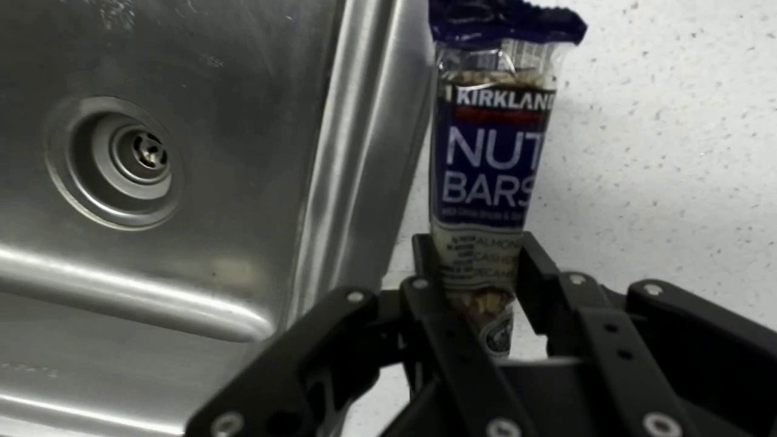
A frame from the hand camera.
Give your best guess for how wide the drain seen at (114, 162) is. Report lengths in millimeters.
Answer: It's about 114 millimeters across.
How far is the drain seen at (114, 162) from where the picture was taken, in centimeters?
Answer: Somewhere near 39.6 centimeters.
